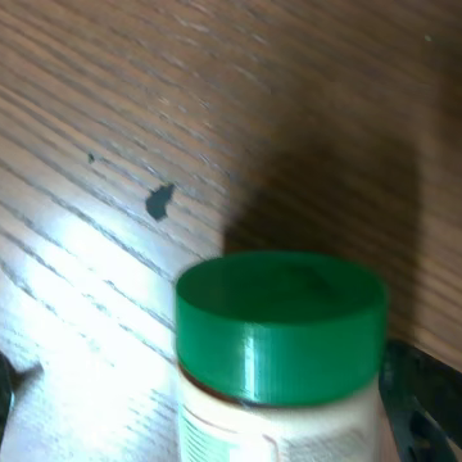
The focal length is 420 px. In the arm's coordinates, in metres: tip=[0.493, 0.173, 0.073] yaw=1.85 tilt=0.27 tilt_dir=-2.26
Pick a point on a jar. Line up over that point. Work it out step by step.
Jar: at (272, 340)
Going straight down, the gripper lands at: (194, 345)
Error right in the picture ≈ 0.021 m
Error up in the picture ≈ 0.007 m
Picture right, in the arm's axes = (cos(yaw), sin(yaw)) = (cos(1.85), sin(1.85)) = (-0.276, 0.961)
Picture up, in the arm's axes = (-sin(yaw), cos(yaw)) = (-0.961, -0.276)
Move = error right × picture right + error up × picture up = 0.021 × (-0.276, 0.961) + 0.007 × (-0.961, -0.276) = (-0.013, 0.018) m
New position = tip + move = (0.493, 0.173) + (-0.013, 0.018) = (0.480, 0.191) m
Length of the move = √((-0.013)² + 0.018²) = 0.022 m
Lined up before moving (within 0.02 m)? 0.022 ≥ 0.02, so no
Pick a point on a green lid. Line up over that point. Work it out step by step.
Green lid: at (247, 350)
Going straight down, the gripper lands at: (194, 345)
Error right in the picture ≈ 0.014 m
Error up in the picture ≈ 0.003 m
Picture right, in the arm's axes = (cos(yaw), sin(yaw)) = (cos(1.85), sin(1.85)) = (-0.276, 0.961)
Picture up, in the arm's axes = (-sin(yaw), cos(yaw)) = (-0.961, -0.276)
Move = error right × picture right + error up × picture up = 0.014 × (-0.276, 0.961) + 0.003 × (-0.961, -0.276) = (-0.007, 0.013) m
New position = tip + move = (0.493, 0.173) + (-0.007, 0.013) = (0.486, 0.186) m
Length of the move = √((-0.007)² + 0.013²) = 0.015 m
Lined up before moving (within 0.02 m)? 0.015 < 0.02, so yes
